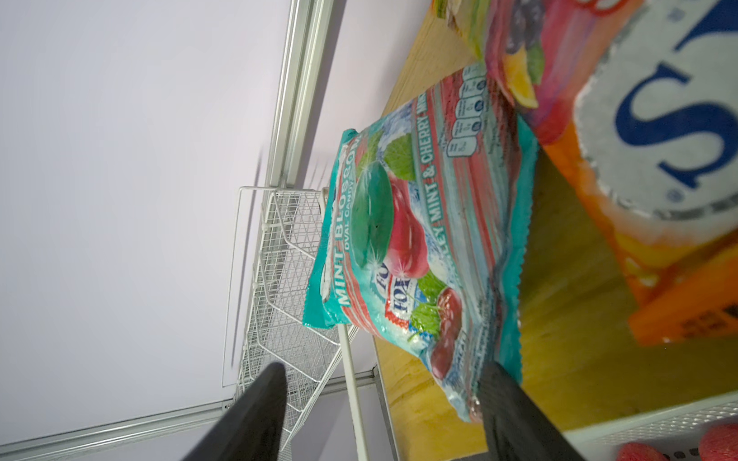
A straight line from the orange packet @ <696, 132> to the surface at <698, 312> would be 0.033 meters long.
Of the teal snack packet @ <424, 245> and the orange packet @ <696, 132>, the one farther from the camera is the teal snack packet.
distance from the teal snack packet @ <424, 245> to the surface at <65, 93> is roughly 0.332 meters
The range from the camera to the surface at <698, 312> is 0.059 meters.
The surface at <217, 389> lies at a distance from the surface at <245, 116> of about 0.710 meters.
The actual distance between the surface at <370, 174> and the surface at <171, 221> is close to 0.341 meters.
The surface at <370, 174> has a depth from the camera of 0.153 meters.
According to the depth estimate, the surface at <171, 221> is 0.390 meters from the camera.
